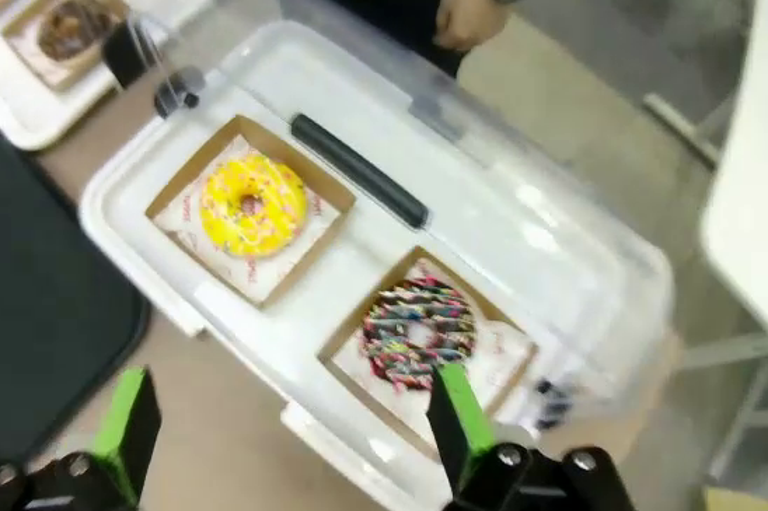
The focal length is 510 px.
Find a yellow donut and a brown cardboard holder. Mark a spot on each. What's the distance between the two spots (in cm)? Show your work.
Yellow donut: at (251, 199), depth ≈ 44.8 cm
Brown cardboard holder: at (271, 144), depth ≈ 45.9 cm
Difference across the image ≈ 5.3 cm
Depth difference = 45.9 - 44.8 = 1.1 cm
Total distance = √(difference across the image² + depth difference²) = √(5.3² + 1.1²) = 5.4 cm
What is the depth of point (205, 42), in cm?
30.3
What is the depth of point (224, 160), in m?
0.471
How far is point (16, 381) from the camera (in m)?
0.408
